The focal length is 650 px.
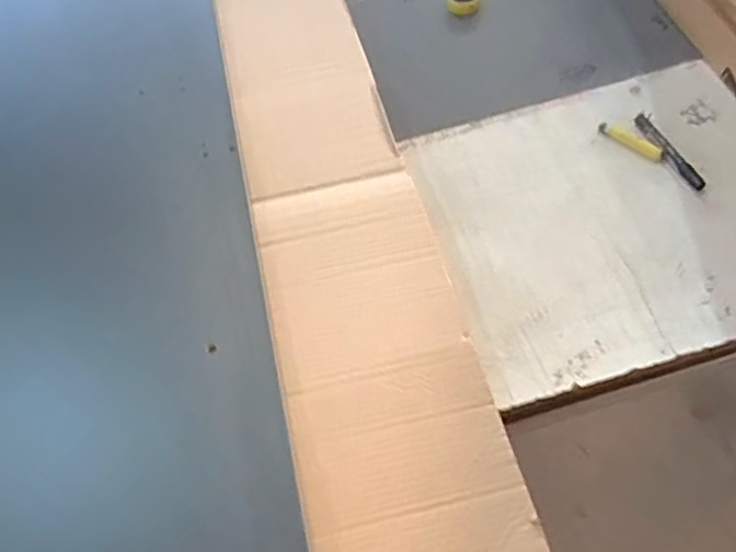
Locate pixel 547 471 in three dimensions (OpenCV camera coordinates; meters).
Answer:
(0.351, 0.383, 1.270)

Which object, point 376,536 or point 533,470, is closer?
point 376,536

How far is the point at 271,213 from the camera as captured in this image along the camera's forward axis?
720 mm

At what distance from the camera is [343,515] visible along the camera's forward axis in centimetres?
55.1

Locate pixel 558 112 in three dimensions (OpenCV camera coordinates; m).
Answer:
(0.247, -0.213, 0.842)

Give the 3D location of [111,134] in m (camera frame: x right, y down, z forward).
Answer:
(-0.321, -0.177, 0.811)

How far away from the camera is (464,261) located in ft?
2.392

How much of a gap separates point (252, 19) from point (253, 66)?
0.097m

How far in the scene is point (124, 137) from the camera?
81.2cm

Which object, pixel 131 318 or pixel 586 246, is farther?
pixel 131 318

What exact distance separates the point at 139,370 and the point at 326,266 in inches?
12.92

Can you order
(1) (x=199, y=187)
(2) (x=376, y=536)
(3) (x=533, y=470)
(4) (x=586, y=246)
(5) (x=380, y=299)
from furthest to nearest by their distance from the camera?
(3) (x=533, y=470) > (1) (x=199, y=187) > (4) (x=586, y=246) > (5) (x=380, y=299) > (2) (x=376, y=536)

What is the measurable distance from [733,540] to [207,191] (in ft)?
3.832

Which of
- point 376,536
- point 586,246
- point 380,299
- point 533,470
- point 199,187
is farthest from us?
point 533,470

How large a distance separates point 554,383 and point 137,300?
53.4 cm

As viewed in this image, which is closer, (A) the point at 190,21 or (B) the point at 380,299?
(B) the point at 380,299

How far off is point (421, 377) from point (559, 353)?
15.2 centimetres

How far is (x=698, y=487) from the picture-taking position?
1247 mm

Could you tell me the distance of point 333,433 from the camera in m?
0.592

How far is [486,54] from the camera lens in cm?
96.2

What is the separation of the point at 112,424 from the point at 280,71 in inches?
19.68

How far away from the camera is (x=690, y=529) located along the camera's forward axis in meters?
1.253

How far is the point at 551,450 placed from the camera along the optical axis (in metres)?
1.265
